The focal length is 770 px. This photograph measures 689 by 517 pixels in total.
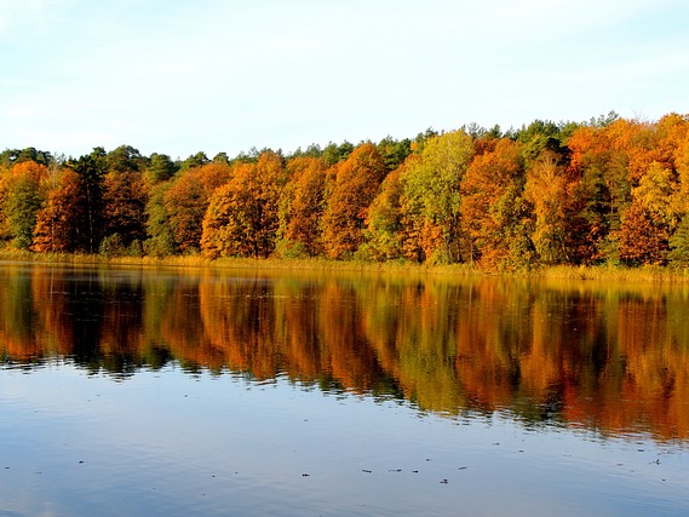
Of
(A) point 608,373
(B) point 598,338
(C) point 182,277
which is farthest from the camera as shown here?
(C) point 182,277

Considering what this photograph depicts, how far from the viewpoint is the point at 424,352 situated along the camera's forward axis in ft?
70.3

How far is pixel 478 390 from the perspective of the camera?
1654 cm

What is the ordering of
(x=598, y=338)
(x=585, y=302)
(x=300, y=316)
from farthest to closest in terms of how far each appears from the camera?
(x=585, y=302) > (x=300, y=316) > (x=598, y=338)

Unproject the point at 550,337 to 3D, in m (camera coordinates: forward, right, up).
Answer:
(25.30, 6.79, -2.60)

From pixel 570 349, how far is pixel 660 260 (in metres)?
41.0

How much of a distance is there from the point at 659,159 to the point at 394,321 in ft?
136

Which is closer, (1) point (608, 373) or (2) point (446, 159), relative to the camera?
(1) point (608, 373)

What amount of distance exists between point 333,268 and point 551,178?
24777 millimetres

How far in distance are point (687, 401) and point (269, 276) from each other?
49.0m

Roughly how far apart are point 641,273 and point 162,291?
1466 inches

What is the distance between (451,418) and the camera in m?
14.1

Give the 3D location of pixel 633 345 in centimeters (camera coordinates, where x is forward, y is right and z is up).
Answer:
(2383, 900, -271)

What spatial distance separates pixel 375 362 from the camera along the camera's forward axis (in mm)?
19712

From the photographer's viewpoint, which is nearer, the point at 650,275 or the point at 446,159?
the point at 650,275

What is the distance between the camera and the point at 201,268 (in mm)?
79068

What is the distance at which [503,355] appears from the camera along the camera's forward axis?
2137cm

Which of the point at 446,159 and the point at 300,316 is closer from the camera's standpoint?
the point at 300,316

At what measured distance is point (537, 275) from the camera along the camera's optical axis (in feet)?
216

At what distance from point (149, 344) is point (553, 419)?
12.6 m

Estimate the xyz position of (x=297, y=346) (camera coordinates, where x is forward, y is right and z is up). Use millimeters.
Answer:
(22200, -1362, -2551)

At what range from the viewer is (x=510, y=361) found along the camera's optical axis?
66.8 feet

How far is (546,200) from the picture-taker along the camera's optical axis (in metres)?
64.2
